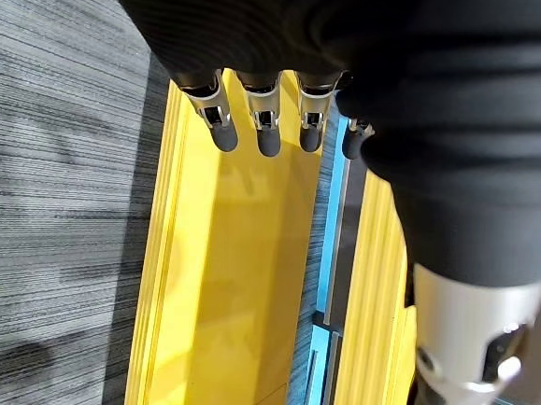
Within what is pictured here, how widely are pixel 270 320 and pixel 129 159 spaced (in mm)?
453

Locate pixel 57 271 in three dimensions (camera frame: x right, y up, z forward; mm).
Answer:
(-346, -113, 489)

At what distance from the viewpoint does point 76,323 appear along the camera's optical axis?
0.514 meters

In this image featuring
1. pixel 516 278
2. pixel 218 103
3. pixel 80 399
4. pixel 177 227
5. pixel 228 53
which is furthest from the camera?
pixel 80 399

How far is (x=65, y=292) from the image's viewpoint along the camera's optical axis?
19.70 inches

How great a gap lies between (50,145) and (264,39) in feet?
1.716

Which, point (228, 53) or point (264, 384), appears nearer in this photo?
point (228, 53)

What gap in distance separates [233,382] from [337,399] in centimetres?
40.4

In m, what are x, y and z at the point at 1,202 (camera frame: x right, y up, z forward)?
(-0.379, -0.001, 0.429)

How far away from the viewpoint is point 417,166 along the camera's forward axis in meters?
0.052

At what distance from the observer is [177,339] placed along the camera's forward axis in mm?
454

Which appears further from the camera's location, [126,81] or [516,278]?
[126,81]

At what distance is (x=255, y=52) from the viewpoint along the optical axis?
0.086m

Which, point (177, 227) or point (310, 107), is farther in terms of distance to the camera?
point (177, 227)

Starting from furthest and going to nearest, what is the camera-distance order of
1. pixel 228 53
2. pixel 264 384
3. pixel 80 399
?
pixel 264 384
pixel 80 399
pixel 228 53

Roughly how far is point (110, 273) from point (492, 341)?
61.5cm

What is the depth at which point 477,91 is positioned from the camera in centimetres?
4.4

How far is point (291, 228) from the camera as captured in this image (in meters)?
0.707

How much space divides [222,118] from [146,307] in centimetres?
37.5

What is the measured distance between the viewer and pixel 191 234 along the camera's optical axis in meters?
0.461

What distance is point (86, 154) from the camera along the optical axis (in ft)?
1.689

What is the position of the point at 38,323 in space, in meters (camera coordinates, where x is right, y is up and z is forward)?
(-0.364, -0.192, 0.471)

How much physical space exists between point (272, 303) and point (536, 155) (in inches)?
26.12
